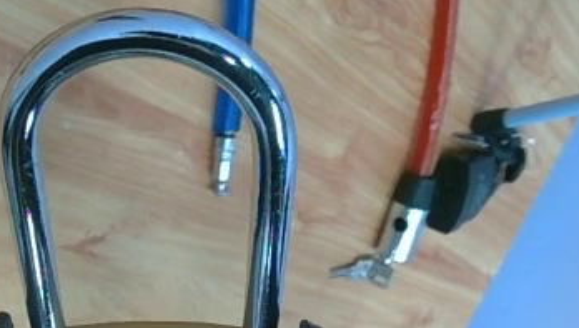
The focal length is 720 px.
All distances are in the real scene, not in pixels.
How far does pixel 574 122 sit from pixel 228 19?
49.9cm

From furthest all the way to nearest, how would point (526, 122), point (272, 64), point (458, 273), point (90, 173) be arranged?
point (458, 273) > point (526, 122) > point (272, 64) > point (90, 173)

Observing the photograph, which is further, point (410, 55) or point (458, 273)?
point (458, 273)

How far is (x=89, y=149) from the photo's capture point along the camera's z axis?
0.985ft

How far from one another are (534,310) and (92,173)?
0.57 meters

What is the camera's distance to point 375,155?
18.93 inches

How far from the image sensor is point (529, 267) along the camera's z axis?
2.504 ft

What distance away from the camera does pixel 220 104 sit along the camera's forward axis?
13.67 inches

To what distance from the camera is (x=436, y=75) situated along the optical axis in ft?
1.60

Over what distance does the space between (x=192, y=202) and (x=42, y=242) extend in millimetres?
242

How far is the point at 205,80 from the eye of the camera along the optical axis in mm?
340

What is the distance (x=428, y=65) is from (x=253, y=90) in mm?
386

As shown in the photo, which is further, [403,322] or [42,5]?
[403,322]

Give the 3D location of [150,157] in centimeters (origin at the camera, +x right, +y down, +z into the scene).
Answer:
(-6.4, -0.3, 32.9)

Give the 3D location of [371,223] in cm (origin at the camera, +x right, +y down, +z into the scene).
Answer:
(5.4, 4.2, 50.9)

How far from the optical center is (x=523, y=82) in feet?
2.00

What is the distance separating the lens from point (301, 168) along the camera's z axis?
0.42 meters

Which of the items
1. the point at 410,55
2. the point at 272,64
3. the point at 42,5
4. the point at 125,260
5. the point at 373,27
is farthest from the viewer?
the point at 410,55

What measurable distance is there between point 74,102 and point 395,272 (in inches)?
13.34

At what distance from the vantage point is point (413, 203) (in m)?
0.50

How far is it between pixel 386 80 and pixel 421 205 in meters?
0.10

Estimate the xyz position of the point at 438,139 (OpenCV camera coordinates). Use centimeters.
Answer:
(9.6, -1.5, 50.6)

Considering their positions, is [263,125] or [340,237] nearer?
[263,125]
